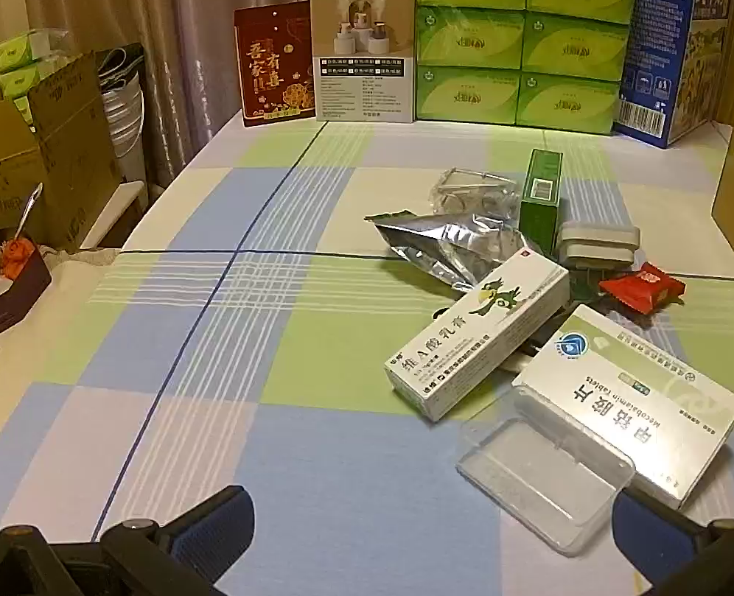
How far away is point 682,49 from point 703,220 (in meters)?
0.24

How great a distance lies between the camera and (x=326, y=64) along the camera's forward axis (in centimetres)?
66.1

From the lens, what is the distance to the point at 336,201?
53.4cm

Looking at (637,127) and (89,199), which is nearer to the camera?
(637,127)

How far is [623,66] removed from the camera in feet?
2.03

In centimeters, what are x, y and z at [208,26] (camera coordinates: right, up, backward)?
(-49.2, 81.7, -146.8)

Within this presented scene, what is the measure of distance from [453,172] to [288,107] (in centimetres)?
30.0

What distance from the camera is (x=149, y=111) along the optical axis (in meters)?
1.57

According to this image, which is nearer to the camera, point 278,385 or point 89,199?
point 278,385

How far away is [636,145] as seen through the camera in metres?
0.64

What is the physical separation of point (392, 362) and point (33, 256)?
911 millimetres

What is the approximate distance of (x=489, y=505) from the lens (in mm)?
265

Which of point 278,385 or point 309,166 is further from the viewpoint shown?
point 309,166

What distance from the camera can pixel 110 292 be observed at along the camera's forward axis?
17.47 inches

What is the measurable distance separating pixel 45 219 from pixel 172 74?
2.269 ft

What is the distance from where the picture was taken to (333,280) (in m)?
0.43

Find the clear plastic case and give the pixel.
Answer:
(545,493)

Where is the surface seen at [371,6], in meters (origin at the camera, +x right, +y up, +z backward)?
(-0.005, 0.355, -0.605)
